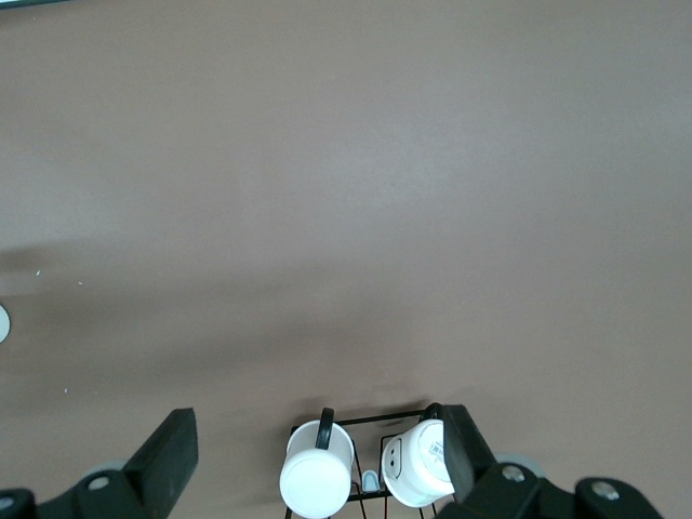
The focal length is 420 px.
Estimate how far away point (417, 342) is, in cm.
64.0
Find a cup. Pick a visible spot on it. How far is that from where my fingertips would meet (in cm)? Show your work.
Where the fingertips would meet: at (321, 413), depth ≈ 16.4 cm
Cup: at (316, 473), depth ≈ 49.5 cm
Forward = object depth - fingertip depth = 49.5 - 16.4 = 33.1 cm
Right of the fingertips ≈ -2.8 cm
Down from the fingertips ≈ 19.3 cm
Distance = sqrt(forward^2 + right^2 + down^2) = sqrt(33.1^2 + (-2.8)^2 + 19.3^2) = 38.4 cm
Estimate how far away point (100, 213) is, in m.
0.613
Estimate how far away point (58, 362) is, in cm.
64.1
